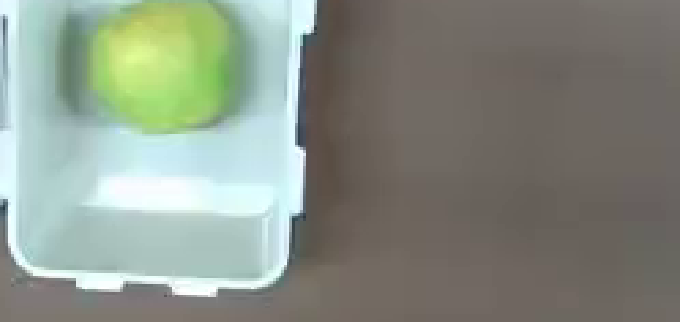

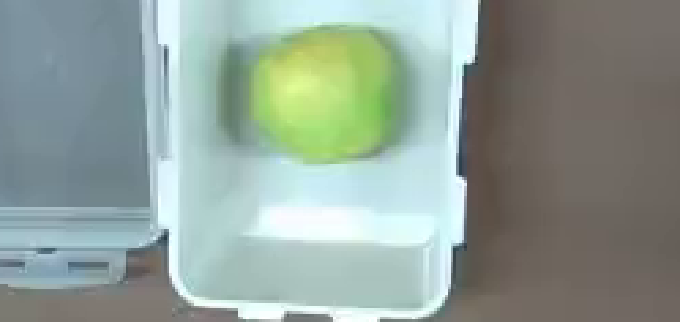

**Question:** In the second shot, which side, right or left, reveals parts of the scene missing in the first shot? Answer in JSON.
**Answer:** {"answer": "left"}

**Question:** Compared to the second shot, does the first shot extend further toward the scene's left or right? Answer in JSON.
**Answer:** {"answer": "right"}

